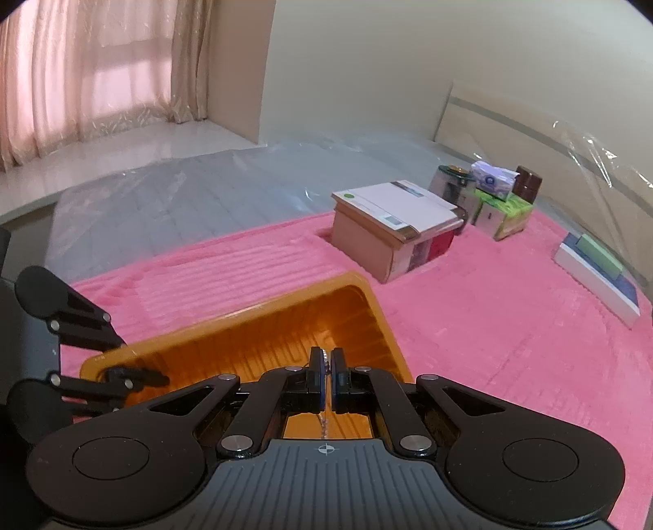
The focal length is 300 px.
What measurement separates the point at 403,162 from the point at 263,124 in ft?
1.82

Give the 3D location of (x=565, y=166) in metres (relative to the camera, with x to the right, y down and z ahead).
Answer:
(1.256, -0.606, 1.137)

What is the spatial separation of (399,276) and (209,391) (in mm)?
480

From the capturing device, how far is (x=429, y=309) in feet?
1.54

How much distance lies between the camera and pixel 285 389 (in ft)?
0.29

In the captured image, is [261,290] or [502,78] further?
[502,78]

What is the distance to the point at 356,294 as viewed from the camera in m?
0.27

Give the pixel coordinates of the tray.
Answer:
(229, 321)

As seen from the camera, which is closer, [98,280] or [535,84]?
[98,280]

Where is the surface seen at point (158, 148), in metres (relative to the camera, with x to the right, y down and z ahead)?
(-0.647, -0.516, 0.963)

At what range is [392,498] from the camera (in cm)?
4.1

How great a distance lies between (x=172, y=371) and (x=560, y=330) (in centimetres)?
66.1

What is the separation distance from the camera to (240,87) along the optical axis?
1.03 m

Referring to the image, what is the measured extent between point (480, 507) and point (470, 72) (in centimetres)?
206.1

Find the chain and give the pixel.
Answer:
[325, 360]

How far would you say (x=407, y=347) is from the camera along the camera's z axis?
1.321 ft

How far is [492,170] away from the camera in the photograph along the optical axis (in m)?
0.73

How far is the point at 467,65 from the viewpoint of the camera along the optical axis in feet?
4.47

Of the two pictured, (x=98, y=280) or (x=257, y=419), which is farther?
(x=98, y=280)
